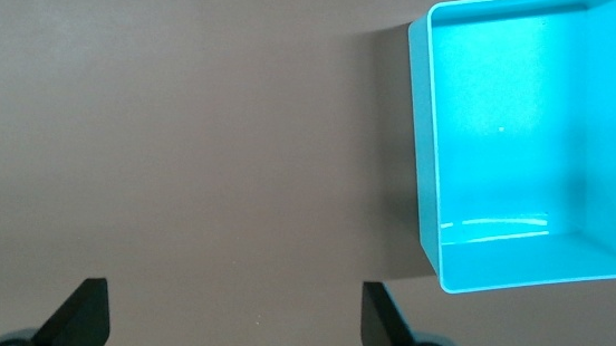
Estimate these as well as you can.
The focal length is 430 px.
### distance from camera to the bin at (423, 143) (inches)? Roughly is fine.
20 inches

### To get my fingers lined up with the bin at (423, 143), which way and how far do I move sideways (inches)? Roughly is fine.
8 inches right

